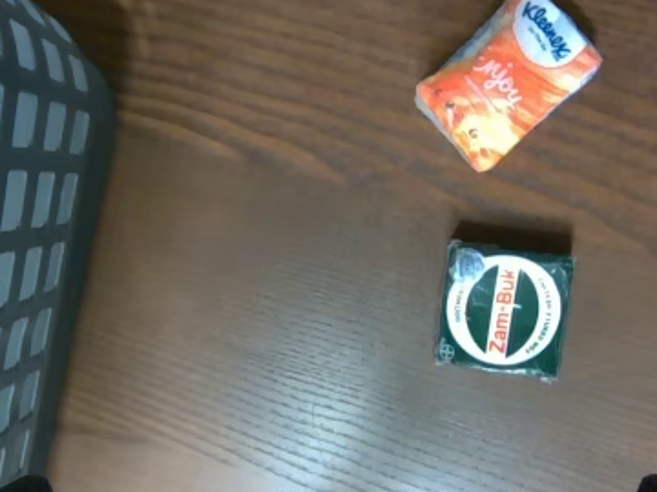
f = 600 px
The overall length of the orange Kleenex tissue pack works out to 7.5 centimetres.
The real width of the small green Zam-Buk box is roughly 6.0 centimetres.
Width-wise, the orange Kleenex tissue pack comes in at 5.0 centimetres.
The vector from the orange Kleenex tissue pack at x=528, y=61 to the small green Zam-Buk box at x=508, y=285 has a length of 10.5 centimetres.
